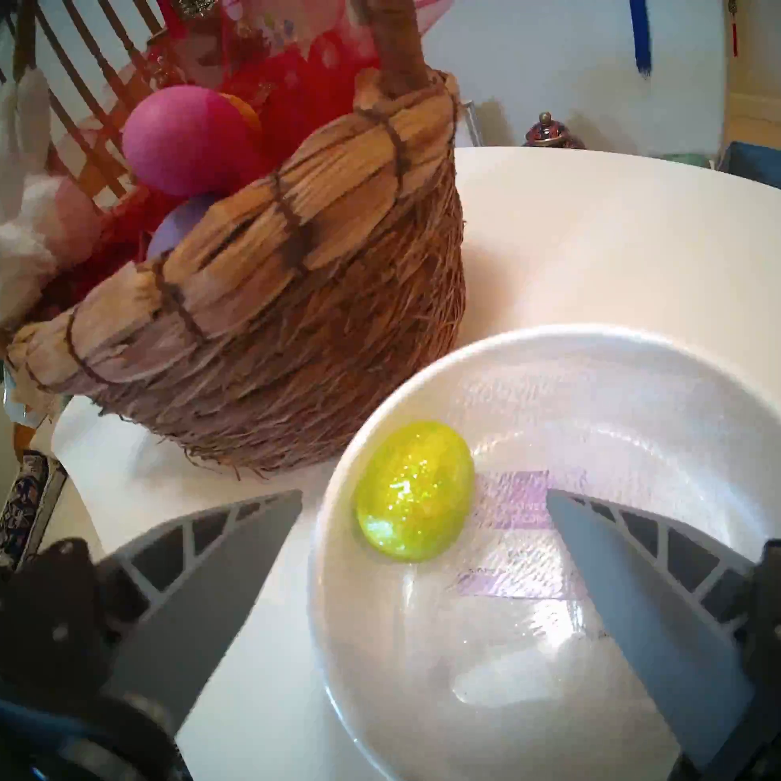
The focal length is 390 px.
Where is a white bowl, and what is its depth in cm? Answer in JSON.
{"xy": [694, 386], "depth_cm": 10.9}
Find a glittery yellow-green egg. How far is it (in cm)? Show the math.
Location: (415, 491)
Edges: (385, 555), (449, 426)
Size in pixels = √((449 - 385)² + (555 - 426)²) = 144 px
Actual size ≈ 4.3 cm
Depth = focal length × actual size / size in pixels = 390 × 4.3 / 144 = 11.6 cm
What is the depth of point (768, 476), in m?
0.09
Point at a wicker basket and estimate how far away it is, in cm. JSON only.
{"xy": [274, 308], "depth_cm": 11.7}
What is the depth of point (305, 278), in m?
0.12
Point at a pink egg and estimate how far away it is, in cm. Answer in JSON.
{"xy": [187, 138], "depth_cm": 11.1}
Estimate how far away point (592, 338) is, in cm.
12.2
